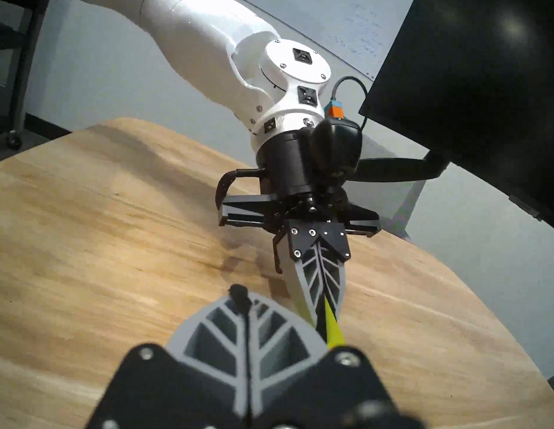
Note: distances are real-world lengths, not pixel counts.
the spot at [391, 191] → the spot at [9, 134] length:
74 inches.
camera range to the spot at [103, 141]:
14 inches.
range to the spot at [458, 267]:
107 inches.
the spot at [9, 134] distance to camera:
48 inches.
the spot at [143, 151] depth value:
16 inches.
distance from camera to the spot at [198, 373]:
3 inches.
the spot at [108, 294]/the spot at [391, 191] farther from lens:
The spot at [391, 191].
